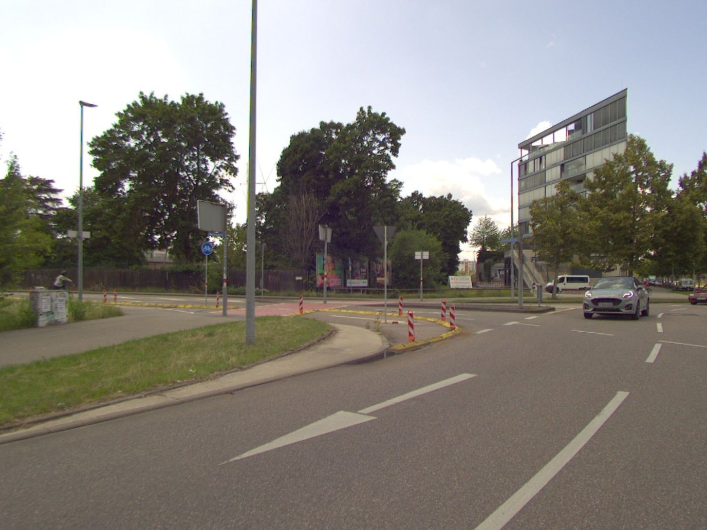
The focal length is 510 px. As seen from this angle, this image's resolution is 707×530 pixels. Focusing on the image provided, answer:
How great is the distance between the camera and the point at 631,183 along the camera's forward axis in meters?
41.2

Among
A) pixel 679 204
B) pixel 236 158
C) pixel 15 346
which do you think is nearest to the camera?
pixel 15 346

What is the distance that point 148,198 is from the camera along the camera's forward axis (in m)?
49.6

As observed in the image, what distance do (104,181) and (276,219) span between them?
770 inches

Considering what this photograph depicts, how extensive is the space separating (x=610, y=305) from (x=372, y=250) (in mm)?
29119

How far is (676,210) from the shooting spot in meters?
40.6

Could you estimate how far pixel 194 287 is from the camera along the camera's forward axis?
43101 millimetres

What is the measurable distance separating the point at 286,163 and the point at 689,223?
109 feet

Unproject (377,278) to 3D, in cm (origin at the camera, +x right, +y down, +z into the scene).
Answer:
(227, 119, 4890)

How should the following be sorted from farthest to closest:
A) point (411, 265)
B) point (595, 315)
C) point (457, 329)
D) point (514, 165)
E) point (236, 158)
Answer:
1. point (236, 158)
2. point (411, 265)
3. point (514, 165)
4. point (595, 315)
5. point (457, 329)

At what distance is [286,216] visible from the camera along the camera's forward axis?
4138cm

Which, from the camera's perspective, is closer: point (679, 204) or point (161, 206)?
point (679, 204)

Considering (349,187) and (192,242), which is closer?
(349,187)

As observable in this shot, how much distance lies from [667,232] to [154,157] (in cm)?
5015

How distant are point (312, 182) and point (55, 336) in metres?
31.8

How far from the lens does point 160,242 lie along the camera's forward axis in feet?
179

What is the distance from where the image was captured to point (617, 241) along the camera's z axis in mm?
44691

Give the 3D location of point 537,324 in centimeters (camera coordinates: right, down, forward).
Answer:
(582, 181, 1629)

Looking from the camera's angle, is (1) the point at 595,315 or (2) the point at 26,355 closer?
(2) the point at 26,355

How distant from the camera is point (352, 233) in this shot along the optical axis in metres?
41.7

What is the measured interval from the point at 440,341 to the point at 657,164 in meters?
37.7

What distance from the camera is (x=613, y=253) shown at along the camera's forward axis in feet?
136

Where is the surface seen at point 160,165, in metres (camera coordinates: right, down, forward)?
(-18.59, -9.23, 48.44)
